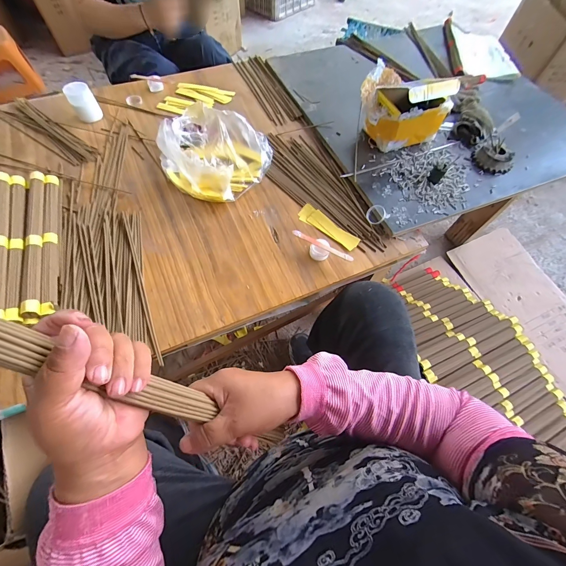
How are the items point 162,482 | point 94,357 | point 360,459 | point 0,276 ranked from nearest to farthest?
point 94,357, point 360,459, point 162,482, point 0,276

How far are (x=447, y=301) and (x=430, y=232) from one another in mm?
338

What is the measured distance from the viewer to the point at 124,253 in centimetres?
50.8

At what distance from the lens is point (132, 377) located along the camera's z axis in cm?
20.4

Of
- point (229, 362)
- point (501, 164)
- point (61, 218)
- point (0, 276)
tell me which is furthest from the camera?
point (229, 362)

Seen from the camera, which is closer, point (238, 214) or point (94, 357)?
point (94, 357)

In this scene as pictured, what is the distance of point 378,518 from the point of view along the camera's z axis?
197 millimetres

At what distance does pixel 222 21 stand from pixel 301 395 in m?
1.979

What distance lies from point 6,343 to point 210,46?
1.021m

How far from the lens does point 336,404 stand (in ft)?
0.861

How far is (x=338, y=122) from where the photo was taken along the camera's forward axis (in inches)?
27.42

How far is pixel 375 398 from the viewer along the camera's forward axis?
0.919 ft

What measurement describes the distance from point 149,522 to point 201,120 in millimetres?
718

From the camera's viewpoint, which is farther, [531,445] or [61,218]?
[61,218]

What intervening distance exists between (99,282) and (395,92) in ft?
2.255

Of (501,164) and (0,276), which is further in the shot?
(501,164)

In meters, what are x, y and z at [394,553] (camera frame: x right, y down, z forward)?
(0.068, 0.166, 0.171)

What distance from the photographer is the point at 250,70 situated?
80.9cm

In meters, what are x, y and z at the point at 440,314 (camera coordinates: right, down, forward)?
(0.525, 0.104, 0.925)

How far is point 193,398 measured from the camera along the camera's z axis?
0.241m

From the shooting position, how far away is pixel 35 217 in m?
0.512

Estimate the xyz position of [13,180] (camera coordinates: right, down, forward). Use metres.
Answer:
(-0.518, -0.198, 0.535)

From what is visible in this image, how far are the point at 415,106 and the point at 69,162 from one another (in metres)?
0.748
